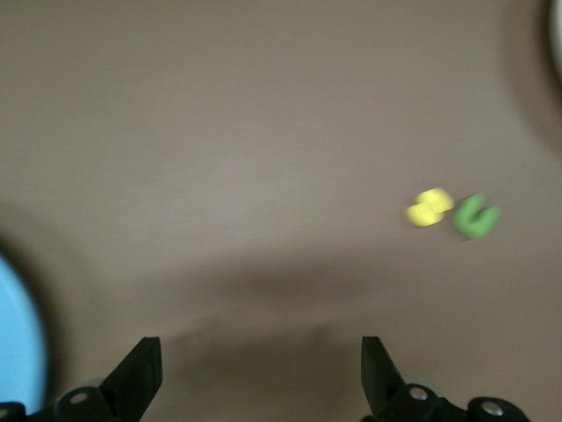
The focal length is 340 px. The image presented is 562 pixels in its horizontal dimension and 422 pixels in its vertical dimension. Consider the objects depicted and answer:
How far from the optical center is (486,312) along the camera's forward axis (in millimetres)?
235

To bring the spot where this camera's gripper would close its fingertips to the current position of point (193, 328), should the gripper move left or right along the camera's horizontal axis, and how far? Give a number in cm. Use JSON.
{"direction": "left", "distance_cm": 4.8}

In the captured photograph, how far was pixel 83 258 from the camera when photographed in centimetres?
21.6

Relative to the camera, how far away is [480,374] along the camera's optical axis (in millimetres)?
232

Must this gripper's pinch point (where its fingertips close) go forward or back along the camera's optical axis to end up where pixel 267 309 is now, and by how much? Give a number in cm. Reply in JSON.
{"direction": "forward", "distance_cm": 5.9}

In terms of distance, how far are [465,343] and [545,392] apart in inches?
2.60

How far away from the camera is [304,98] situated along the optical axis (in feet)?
0.766

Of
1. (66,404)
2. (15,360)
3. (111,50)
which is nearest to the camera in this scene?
(66,404)

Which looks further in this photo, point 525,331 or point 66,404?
point 525,331

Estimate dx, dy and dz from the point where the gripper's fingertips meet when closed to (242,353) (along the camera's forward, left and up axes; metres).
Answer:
(0.056, 0.016, -0.028)

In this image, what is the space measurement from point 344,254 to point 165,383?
14.2 cm

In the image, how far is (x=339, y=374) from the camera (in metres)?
0.224

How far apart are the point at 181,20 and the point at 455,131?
20.6cm

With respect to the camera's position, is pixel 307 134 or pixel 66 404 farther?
pixel 307 134

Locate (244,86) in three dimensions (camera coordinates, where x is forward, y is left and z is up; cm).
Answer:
(23.1, 2.7, 8.7)

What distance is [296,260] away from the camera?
227mm

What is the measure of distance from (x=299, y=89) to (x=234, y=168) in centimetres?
7.1

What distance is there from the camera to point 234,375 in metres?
0.219

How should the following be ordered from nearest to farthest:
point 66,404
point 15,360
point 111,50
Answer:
point 66,404, point 15,360, point 111,50

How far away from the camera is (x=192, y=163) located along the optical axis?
0.738ft

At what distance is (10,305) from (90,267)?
0.154ft

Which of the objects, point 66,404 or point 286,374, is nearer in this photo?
point 66,404

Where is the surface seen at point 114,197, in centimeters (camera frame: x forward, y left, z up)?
(22.0, 11.0, 1.1)

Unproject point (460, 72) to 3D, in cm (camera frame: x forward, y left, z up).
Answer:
(24.4, -12.8, 10.3)

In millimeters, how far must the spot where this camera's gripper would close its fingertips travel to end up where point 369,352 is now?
54

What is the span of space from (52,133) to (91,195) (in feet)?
0.159

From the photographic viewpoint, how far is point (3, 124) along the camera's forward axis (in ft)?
0.714
